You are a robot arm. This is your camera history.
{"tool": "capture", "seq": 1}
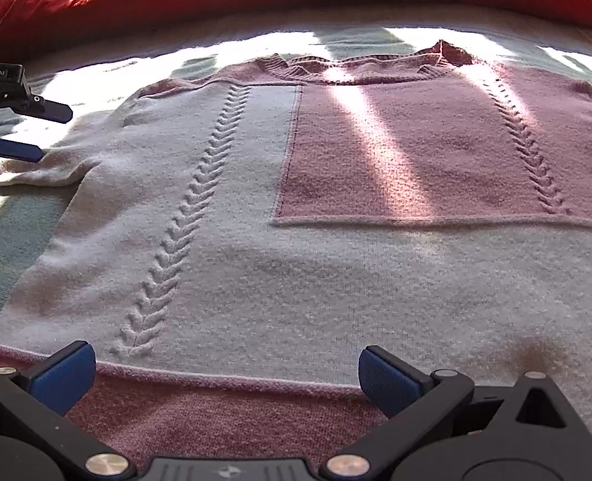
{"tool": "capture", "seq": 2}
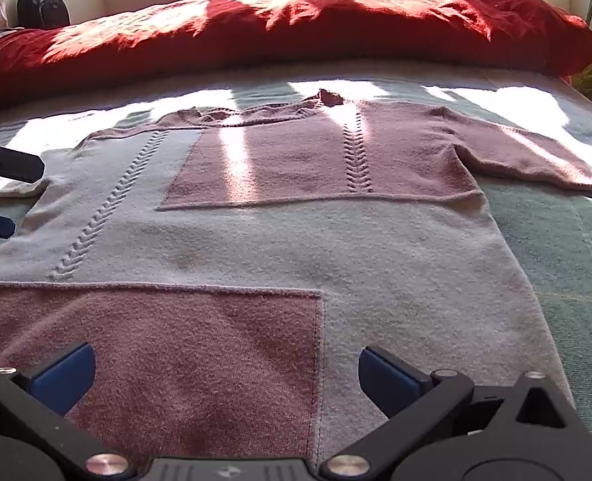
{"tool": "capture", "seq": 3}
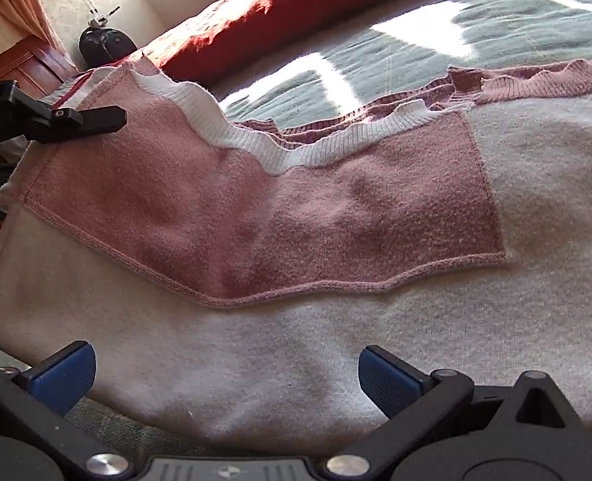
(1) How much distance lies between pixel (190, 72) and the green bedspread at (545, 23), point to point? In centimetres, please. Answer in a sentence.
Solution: I'd say 73.3cm.
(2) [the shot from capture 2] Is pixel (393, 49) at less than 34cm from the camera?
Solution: no
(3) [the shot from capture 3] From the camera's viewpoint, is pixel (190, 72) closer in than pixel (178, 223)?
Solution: no
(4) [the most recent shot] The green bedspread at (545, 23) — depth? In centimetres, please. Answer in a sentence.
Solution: The camera is 32.9cm from the green bedspread at (545, 23).
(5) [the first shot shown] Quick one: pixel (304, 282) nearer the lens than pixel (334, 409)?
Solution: no
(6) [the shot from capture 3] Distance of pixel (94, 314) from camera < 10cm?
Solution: no
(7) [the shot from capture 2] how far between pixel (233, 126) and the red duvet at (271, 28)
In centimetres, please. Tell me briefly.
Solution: Around 38.2cm.
